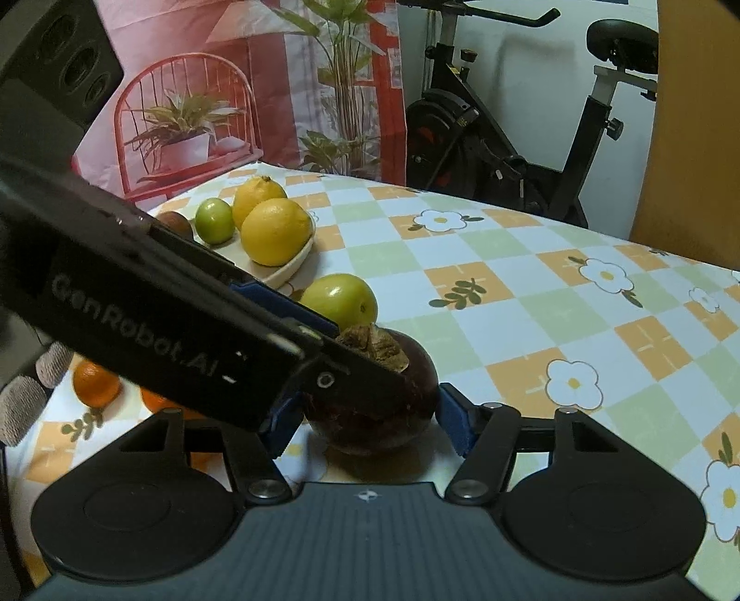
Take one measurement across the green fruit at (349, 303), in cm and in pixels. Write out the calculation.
Physical size ≈ 4.2 cm
Endpoints: (315, 280), (374, 321)
Size in the image = √((374 - 315)² + (321 - 280)²) = 72 px
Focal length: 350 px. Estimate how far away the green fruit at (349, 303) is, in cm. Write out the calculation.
Distance from the camera = focal length · physical size / size in the image = 350 · 4.2 / 72 = 20.4 cm
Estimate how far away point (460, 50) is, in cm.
81.6
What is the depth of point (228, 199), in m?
0.457
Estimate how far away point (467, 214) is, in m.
0.357
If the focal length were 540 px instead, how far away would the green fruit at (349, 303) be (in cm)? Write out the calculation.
Distance from the camera = focal length · physical size / size in the image = 540 · 4.2 / 72 = 31.5 cm
